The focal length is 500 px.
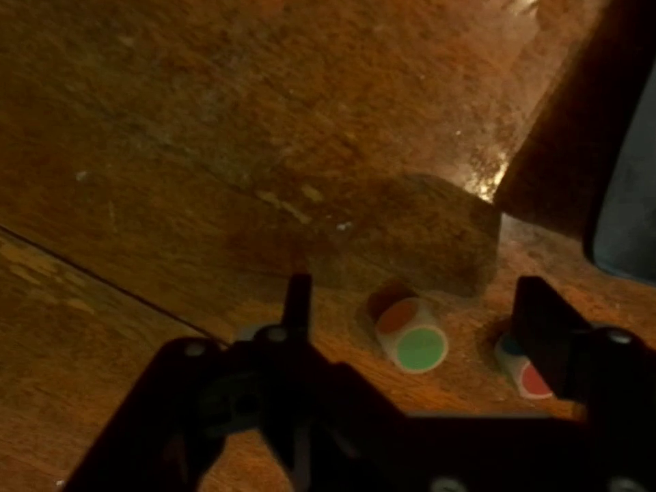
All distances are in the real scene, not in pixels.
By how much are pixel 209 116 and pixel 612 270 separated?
0.130 m

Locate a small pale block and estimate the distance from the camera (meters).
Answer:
(411,334), 0.175 meters

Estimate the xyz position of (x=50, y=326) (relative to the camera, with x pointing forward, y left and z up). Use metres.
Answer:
(0.175, 0.097, -0.028)

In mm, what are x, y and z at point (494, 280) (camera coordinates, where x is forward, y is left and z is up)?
(184, -61, -13)

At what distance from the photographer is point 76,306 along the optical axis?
0.173 metres

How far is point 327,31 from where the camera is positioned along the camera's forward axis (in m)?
0.152

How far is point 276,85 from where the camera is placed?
0.155m

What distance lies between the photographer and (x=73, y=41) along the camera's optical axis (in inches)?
5.76

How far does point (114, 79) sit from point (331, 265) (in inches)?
3.56

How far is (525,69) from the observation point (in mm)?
161

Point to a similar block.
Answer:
(525,376)

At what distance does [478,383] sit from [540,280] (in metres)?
0.061

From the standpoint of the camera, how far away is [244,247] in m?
0.171

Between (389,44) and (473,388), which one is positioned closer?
(389,44)

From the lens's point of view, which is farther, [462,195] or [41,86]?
[462,195]

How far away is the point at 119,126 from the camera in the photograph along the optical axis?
0.509 ft

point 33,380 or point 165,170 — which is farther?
point 33,380

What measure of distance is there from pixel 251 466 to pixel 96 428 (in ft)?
0.202

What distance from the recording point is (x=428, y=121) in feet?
0.535
